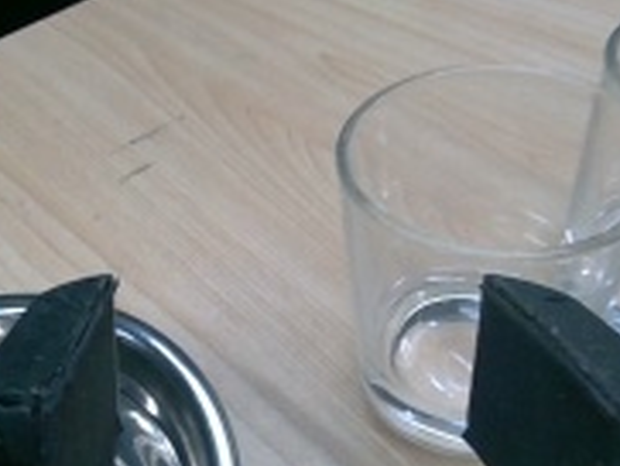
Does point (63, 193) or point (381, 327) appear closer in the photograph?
point (381, 327)

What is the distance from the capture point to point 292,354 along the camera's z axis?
0.24m

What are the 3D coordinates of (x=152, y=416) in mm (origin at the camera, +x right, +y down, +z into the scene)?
(-42, 48, 190)

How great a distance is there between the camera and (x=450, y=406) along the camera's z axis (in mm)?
204

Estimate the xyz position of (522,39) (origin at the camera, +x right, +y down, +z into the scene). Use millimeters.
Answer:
(101, -92, 377)

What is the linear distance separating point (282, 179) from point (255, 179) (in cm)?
1.1

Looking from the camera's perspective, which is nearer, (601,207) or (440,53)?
(601,207)

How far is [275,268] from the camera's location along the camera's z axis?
10.66 inches

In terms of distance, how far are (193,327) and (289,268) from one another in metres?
0.04

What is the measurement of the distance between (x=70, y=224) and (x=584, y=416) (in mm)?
250

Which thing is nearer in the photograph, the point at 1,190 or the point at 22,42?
the point at 1,190

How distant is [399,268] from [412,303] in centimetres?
1.1

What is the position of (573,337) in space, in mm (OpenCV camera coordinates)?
(30, 12, 89)

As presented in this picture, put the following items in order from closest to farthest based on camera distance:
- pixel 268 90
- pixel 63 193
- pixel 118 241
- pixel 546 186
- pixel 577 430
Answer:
pixel 577 430, pixel 546 186, pixel 118 241, pixel 63 193, pixel 268 90

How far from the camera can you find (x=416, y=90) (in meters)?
0.20

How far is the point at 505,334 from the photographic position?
97 mm

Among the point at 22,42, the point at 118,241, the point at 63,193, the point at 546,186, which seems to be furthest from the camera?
the point at 22,42

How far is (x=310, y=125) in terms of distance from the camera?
1.105ft

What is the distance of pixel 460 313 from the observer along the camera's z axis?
0.17 meters

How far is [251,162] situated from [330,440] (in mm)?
139

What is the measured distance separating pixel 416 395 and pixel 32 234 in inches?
6.82

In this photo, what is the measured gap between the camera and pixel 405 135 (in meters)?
0.20

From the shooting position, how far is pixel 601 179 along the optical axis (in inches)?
7.65
